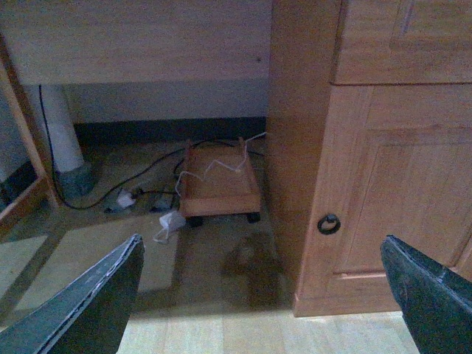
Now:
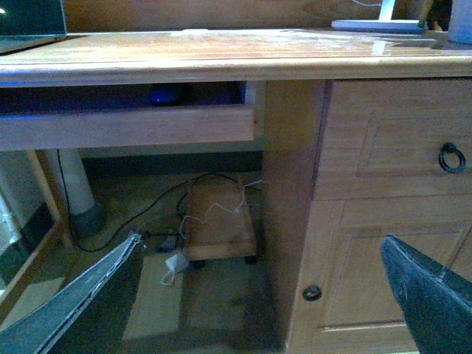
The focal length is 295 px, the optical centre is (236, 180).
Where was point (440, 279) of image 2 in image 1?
on the gripper
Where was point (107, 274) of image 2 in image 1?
on the gripper
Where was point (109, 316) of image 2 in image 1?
on the gripper
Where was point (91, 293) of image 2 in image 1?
on the gripper
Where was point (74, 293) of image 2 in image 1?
on the gripper
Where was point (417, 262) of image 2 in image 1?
on the gripper
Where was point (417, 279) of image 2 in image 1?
on the gripper
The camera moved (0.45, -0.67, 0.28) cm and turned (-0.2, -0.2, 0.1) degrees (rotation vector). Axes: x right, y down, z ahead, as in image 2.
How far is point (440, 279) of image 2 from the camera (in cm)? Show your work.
Match in image 1: it moves with the camera, so can't triangulate
Estimated depth: about 7.6 cm
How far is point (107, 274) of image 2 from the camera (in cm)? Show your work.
Match in image 1: it moves with the camera, so can't triangulate
Estimated depth: about 7.7 cm
